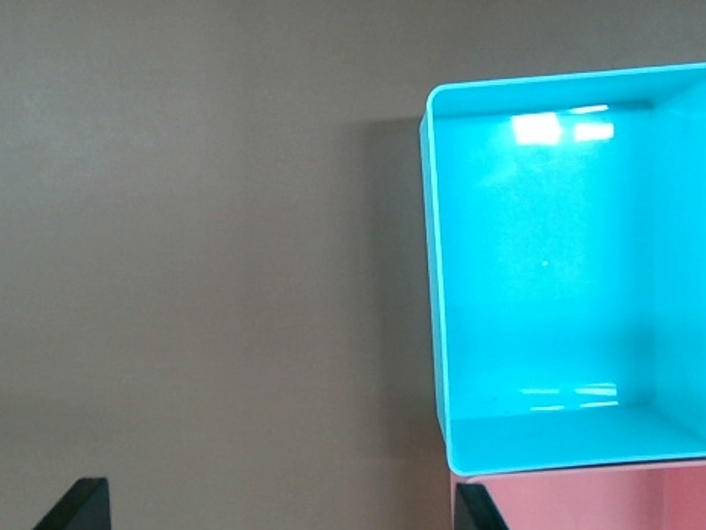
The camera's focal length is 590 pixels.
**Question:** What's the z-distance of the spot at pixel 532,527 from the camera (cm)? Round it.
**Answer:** ~60 centimetres

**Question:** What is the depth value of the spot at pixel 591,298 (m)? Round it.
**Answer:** ~0.58 metres

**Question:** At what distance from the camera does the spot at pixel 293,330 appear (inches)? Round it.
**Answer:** ~23 inches

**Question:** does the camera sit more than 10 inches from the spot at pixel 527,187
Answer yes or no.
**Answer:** yes

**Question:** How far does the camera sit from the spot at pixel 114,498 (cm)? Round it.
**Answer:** ~58 centimetres

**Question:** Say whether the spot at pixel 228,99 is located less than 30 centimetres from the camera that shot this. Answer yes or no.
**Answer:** no

